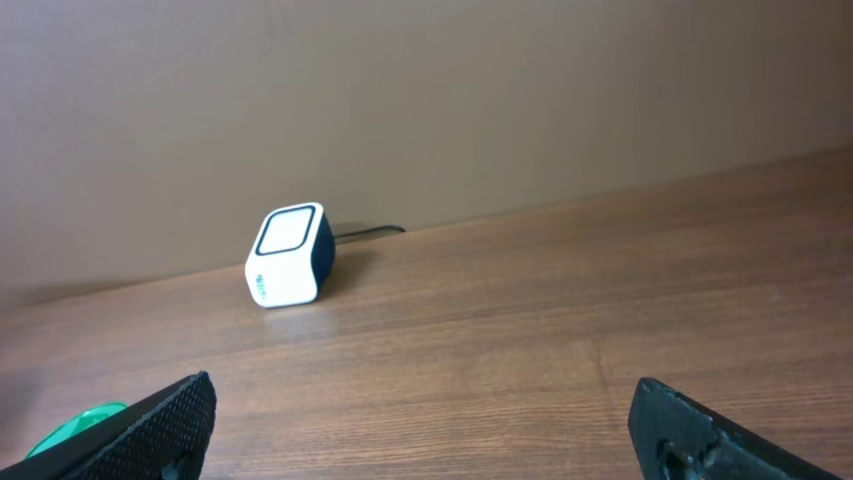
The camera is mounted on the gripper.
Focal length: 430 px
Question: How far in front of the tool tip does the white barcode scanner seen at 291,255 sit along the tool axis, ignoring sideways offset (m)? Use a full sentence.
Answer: To be level with the white barcode scanner seen at 291,255, the gripper must still advance 0.386 m.

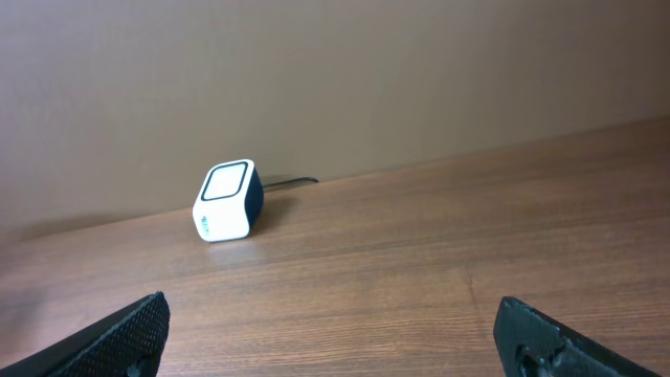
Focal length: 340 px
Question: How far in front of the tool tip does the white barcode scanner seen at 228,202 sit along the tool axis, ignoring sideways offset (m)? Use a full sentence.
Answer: To be level with the white barcode scanner seen at 228,202, the gripper must still advance 0.382 m.

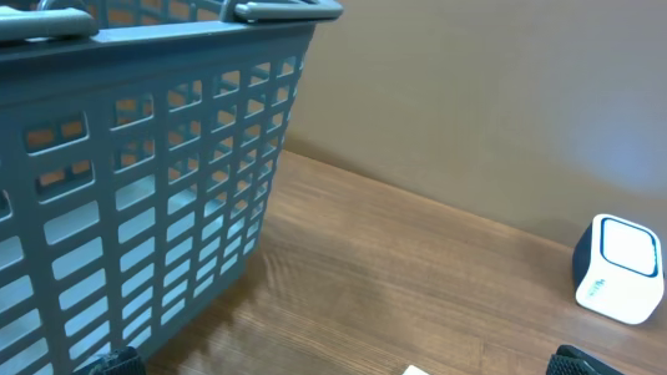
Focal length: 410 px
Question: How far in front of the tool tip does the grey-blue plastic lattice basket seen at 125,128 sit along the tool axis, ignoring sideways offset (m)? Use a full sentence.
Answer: To be level with the grey-blue plastic lattice basket seen at 125,128, the gripper must still advance 0.117 m.

